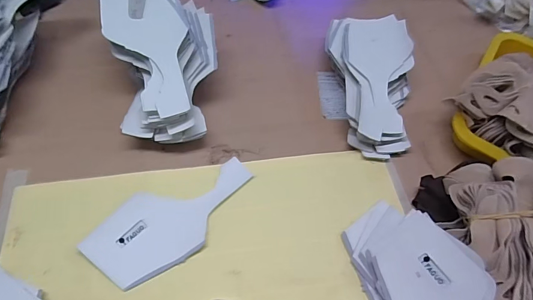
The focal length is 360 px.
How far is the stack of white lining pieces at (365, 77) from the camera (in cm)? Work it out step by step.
Edges: (367, 19), (378, 160)
Physical size ≈ 19.5 cm
Size in pixels = √((378 - 367)² + (160 - 19)²) = 141 px
Distance = focal length · physical size / size in pixels = 360 · 19.5 / 141 = 49.8 cm
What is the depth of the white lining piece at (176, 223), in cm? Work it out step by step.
Edges: (96, 268), (249, 170)
Physical size ≈ 20.3 cm
Size in pixels = √((249 - 96)² + (268 - 170)²) = 182 px
Distance = focal length · physical size / size in pixels = 360 · 20.3 / 182 = 40.2 cm
